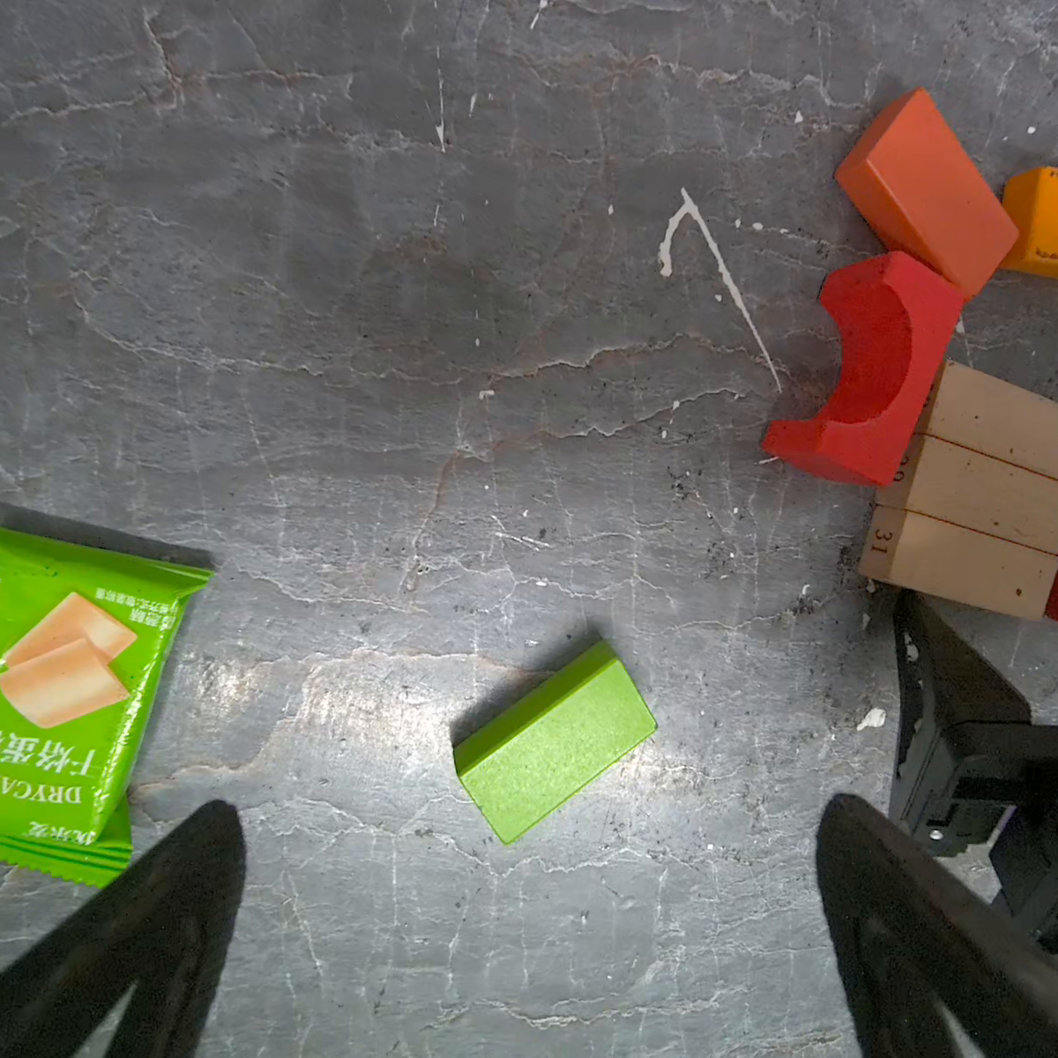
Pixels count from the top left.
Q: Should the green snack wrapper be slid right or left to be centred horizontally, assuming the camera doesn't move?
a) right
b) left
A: a
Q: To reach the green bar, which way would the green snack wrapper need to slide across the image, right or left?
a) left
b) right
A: b
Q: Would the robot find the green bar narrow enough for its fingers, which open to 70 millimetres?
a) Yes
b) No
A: a
